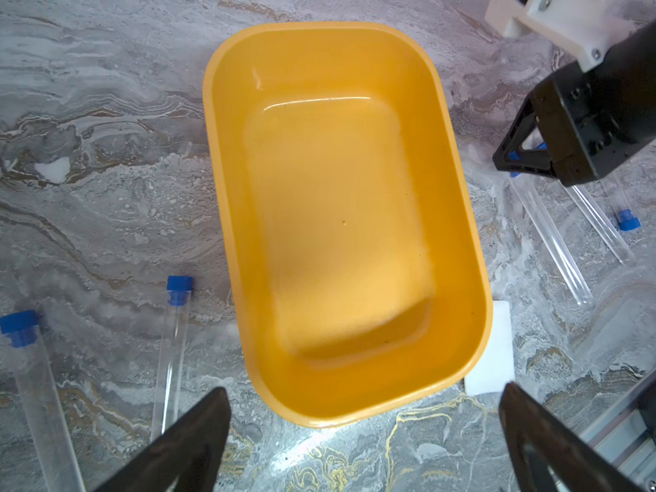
Question: To slide the blue cap at (x=179, y=282) toward the centre of the photo, which side of it should I push, right or left?
Answer: left

Question: To centre the test tube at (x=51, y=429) in a zoomed-in view, which direction should the view window pan, left or right?
Answer: left

Question: Switching this landscape shot to portrait by rotating it 90 degrees to the right, is the test tube above or below the blue cap at (x=179, y=282)?
Answer: above

